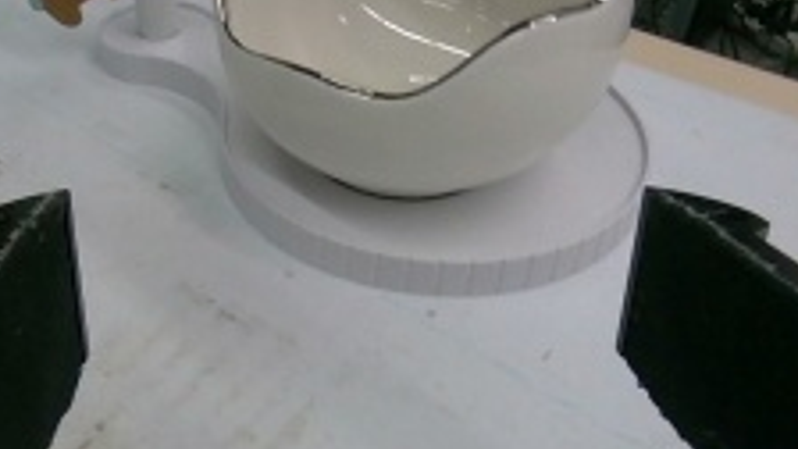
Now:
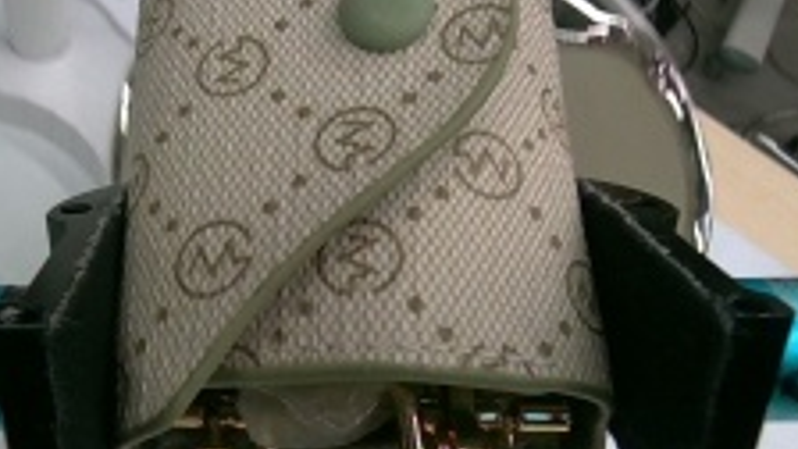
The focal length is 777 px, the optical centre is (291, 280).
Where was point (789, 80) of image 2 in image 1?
out of view
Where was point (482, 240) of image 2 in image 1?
out of view
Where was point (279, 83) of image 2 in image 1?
out of view
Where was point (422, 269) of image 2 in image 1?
out of view
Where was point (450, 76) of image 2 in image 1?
out of view
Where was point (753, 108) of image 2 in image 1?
out of view
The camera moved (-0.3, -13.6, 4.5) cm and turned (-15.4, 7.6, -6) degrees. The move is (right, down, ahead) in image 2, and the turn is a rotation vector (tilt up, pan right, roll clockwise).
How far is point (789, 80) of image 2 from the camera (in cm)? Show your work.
In image 1: out of view, so can't triangulate
Estimated depth ≈ 140.2 cm
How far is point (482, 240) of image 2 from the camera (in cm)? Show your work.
In image 1: out of view, so can't triangulate
Estimated depth ≈ 8.7 cm
